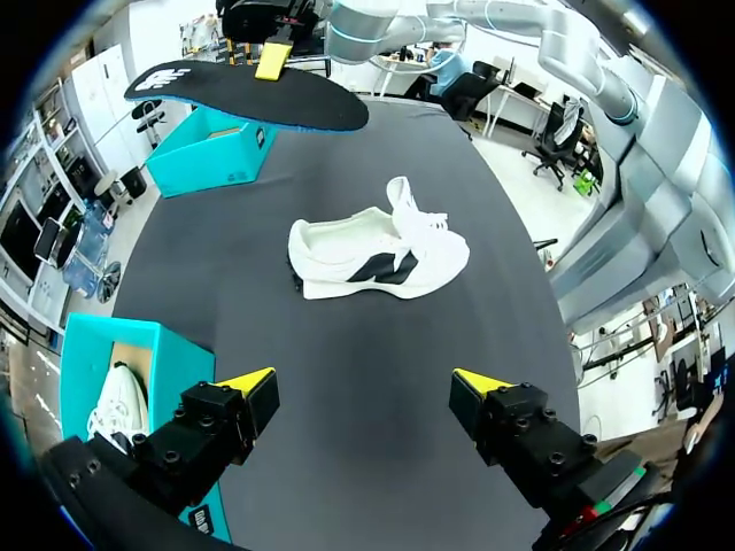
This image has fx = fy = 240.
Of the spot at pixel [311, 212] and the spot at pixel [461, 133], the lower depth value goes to the spot at pixel [311, 212].
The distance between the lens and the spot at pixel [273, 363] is 0.319 m.
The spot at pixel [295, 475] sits 0.242 m from the camera.
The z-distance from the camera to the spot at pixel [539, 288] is 0.419 m.
